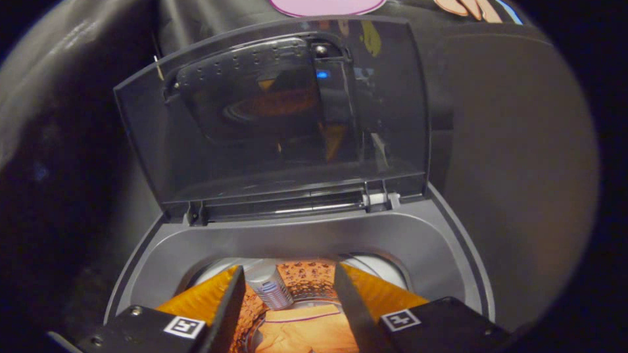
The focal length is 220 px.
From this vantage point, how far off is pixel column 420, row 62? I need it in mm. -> approx. 172 mm
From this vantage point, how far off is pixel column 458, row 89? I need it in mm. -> approx. 387 mm
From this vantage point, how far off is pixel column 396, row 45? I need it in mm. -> approx. 165 mm
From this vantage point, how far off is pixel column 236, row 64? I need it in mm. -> approx. 174 mm
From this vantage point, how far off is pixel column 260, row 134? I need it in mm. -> approx. 217 mm
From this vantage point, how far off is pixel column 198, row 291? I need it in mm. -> approx. 89 mm
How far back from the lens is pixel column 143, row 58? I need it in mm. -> approx. 271 mm
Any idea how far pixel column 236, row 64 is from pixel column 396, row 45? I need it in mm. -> approx. 160 mm
